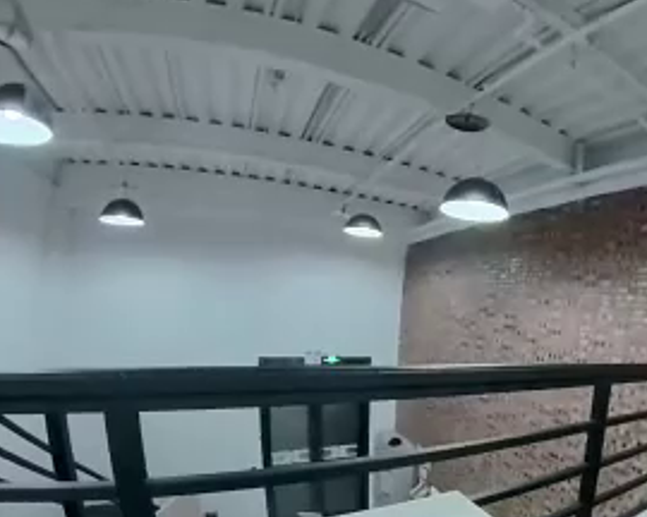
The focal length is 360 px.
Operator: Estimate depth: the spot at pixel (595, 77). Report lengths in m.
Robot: 1.96 m
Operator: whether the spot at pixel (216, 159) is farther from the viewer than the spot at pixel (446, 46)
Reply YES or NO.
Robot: YES
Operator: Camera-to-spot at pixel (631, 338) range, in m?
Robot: 2.22 m
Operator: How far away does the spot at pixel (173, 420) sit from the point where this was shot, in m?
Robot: 5.54 m
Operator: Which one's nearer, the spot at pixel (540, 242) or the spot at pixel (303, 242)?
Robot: the spot at pixel (540, 242)
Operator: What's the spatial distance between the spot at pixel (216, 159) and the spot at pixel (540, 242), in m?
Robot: 4.63 m
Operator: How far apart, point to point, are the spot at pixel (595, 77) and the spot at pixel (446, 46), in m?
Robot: 1.11 m
